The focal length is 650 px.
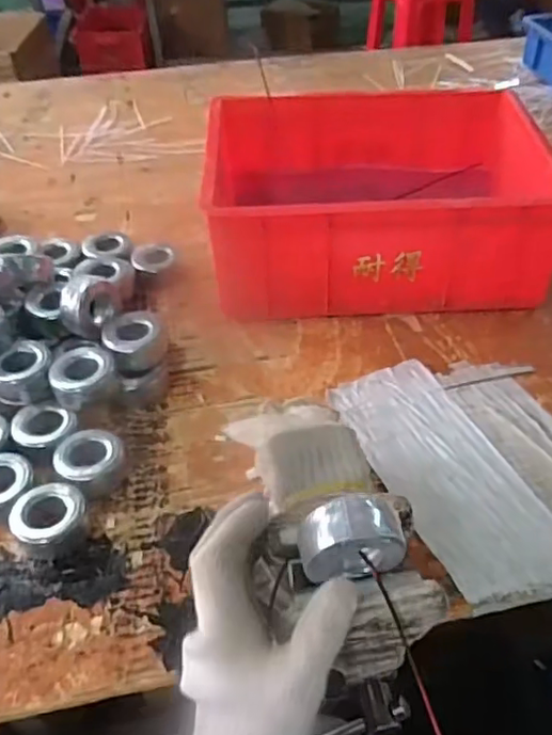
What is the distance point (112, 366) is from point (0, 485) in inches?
6.13

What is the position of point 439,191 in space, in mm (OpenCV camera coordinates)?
(239, -254, 966)

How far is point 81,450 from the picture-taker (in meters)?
0.612

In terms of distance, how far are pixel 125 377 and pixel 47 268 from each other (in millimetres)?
173

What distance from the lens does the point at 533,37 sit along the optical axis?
51.45 inches

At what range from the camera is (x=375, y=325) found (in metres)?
0.785

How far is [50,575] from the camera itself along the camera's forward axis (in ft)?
1.820

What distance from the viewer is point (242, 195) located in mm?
965

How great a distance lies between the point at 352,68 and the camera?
4.633 ft

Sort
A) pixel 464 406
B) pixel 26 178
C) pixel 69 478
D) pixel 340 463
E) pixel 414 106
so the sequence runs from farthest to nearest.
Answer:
1. pixel 26 178
2. pixel 414 106
3. pixel 464 406
4. pixel 69 478
5. pixel 340 463

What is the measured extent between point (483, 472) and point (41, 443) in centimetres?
42.7

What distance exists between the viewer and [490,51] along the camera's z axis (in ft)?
4.838

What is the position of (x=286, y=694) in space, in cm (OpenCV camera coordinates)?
(0.6, 17.6, 33.6)

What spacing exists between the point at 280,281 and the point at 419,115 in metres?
0.364

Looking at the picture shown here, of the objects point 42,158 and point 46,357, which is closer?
point 46,357

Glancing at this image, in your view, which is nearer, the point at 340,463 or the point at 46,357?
the point at 340,463

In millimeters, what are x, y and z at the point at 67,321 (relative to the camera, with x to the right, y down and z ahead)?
(-217, -46, 701)

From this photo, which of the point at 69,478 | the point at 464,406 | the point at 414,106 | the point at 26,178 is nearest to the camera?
the point at 69,478

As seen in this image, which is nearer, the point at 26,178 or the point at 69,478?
the point at 69,478

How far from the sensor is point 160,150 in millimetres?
1161

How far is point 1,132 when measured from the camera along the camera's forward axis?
1.229 m

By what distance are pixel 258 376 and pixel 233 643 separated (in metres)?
0.397

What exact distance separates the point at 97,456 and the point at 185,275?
1.038ft
